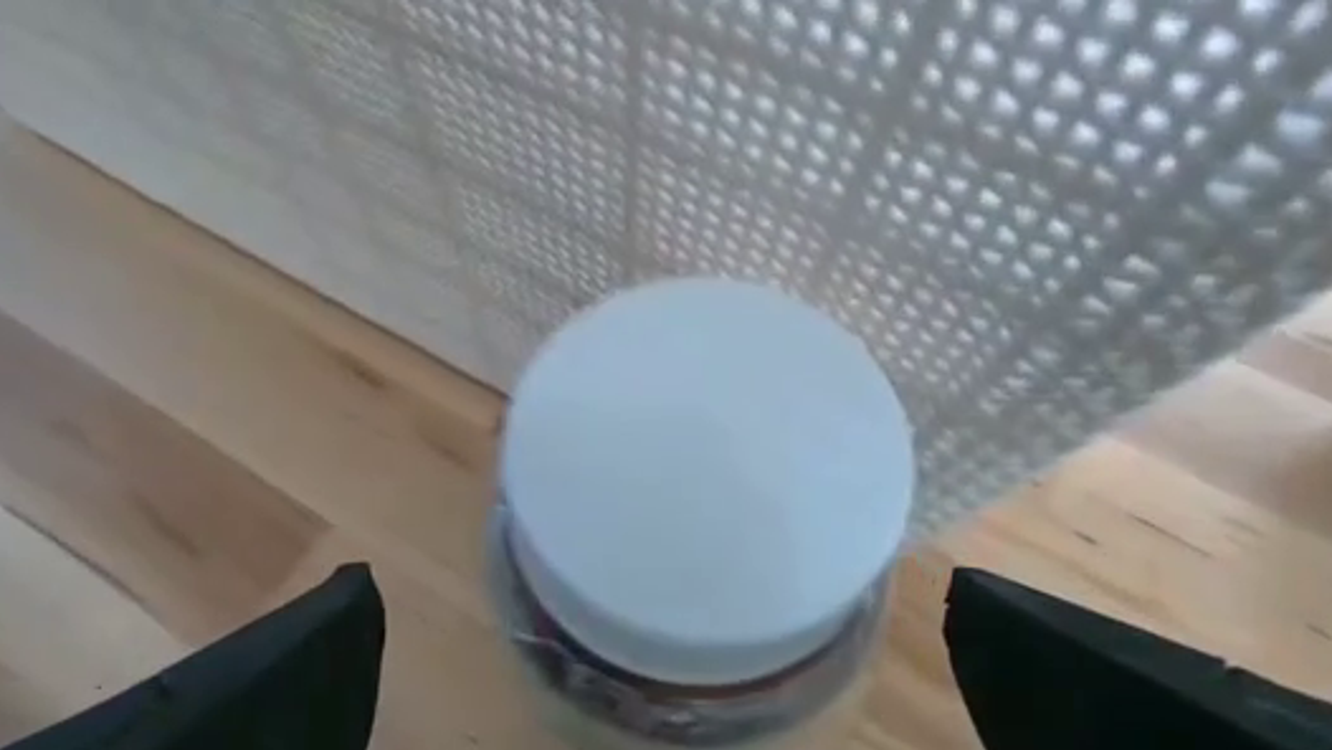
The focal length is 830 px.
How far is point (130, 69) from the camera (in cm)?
19.1
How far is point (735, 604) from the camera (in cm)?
9.5
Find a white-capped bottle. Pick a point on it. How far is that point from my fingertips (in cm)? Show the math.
Where the fingertips would meet: pixel (684, 601), depth ~ 10.9 cm
White-capped bottle: pixel (707, 470), depth ~ 10.3 cm
Forward = object depth - fingertip depth = 10.3 - 10.9 = -0.6 cm
Right of the fingertips ~ 0.2 cm
Down from the fingertips ~ -1.7 cm
Straight-line distance = sqrt(forward**2 + right**2 + down**2) = sqrt((-0.6)**2 + 0.2**2 + (-1.7)**2) = 1.8 cm
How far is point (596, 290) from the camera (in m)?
0.155
